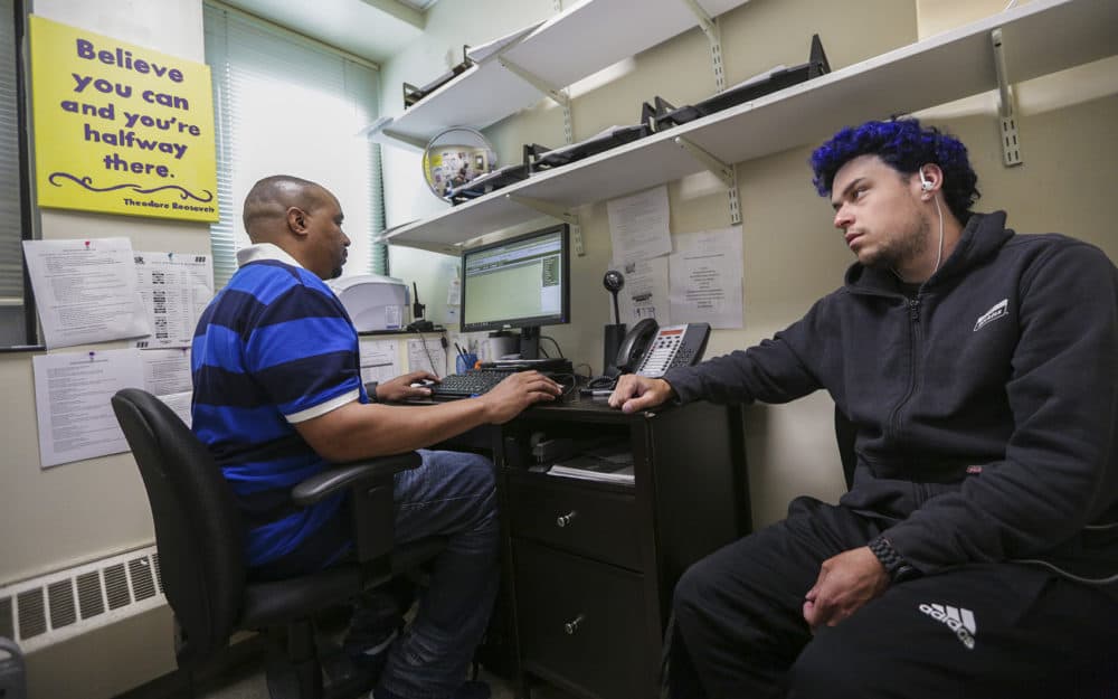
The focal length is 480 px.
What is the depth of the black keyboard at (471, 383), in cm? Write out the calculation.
Edge pixels: (432, 390), (510, 372)
Real size across the line of sight: about 24.3 cm
Size in pixels = sqrt((510 - 432)^2 + (390 - 372)^2) = 80 px
Distance from the camera = focal length * real size / size in pixels = 480 * 24.3 / 80 = 145.8 cm
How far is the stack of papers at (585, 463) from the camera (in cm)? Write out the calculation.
Edge pixels: (546, 471), (634, 471)
Real size across the line of sight: about 21.8 cm
Size in pixels = 634 - 546 = 88 px
Distance from the camera = focal length * real size / size in pixels = 480 * 21.8 / 88 = 118.9 cm
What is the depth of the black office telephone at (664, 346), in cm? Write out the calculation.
Edge pixels: (627, 372), (708, 340)
Real size across the line of sight: about 24.6 cm
Size in pixels = sqrt((708 - 627)^2 + (372 - 340)^2) = 87 px
Distance from the camera = focal length * real size / size in pixels = 480 * 24.6 / 87 = 135.7 cm
